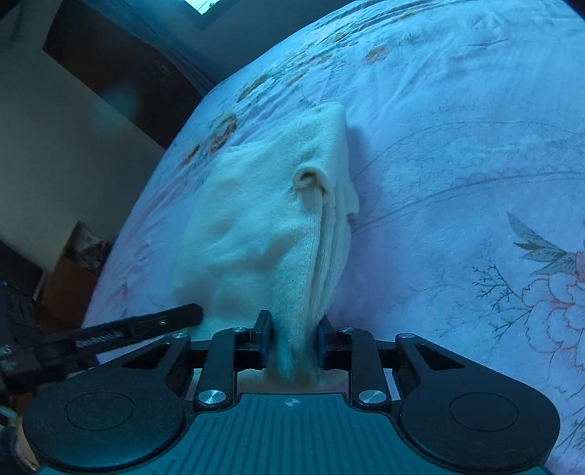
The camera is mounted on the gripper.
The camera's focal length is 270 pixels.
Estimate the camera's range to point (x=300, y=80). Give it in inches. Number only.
16.8
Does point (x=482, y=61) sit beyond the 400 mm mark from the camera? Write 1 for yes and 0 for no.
0
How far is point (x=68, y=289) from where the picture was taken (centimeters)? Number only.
133.9
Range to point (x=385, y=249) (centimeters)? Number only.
17.1
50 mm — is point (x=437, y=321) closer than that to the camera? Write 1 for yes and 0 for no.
0
